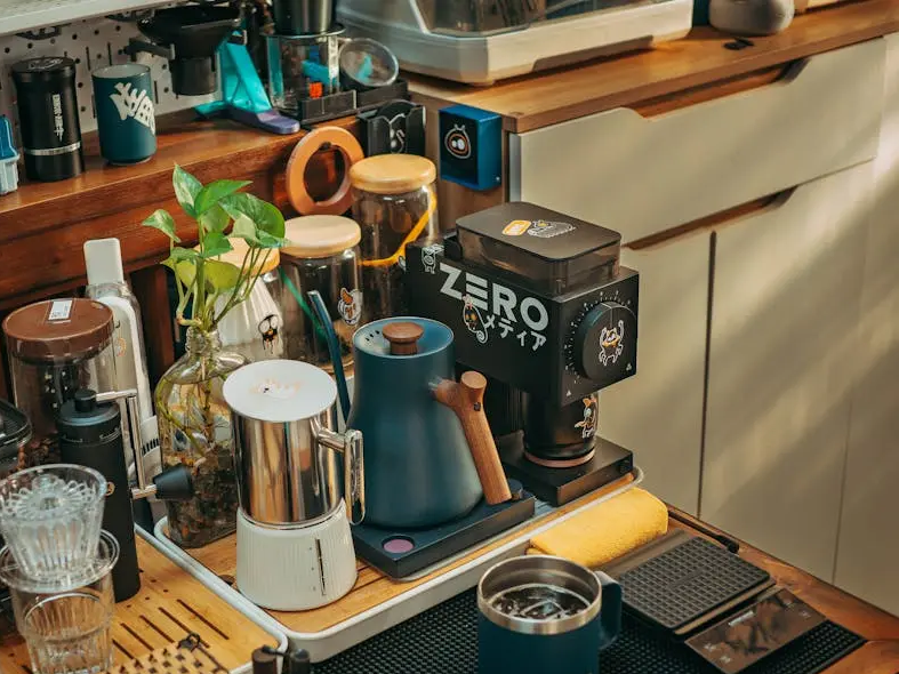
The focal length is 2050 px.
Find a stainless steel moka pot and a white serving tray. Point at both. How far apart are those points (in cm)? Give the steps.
Stainless steel moka pot: pixel (293, 484), depth: about 160.5 cm
White serving tray: pixel (379, 611), depth: about 164.2 cm
Difference in the image plane: about 12.4 cm
Depth difference = 164.2 - 160.5 = 3.7 cm
Distance = sqrt(difference in the image plane^2 + depth difference^2) = sqrt(12.4^2 + 3.7^2) = 12.9 cm
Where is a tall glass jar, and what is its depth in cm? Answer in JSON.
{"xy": [199, 439], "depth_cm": 170.0}
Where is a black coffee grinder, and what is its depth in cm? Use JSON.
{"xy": [537, 335], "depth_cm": 171.8}
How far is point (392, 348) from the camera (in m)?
1.686
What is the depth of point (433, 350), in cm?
168.6
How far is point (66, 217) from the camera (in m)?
1.818
